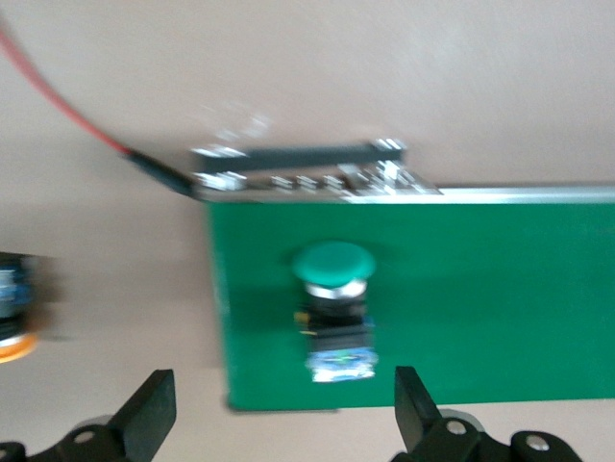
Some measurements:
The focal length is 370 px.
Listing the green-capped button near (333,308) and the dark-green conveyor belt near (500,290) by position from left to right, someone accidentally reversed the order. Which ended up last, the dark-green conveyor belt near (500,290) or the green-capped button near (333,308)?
the green-capped button
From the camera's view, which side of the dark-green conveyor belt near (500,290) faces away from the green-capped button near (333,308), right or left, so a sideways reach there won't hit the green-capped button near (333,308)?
right
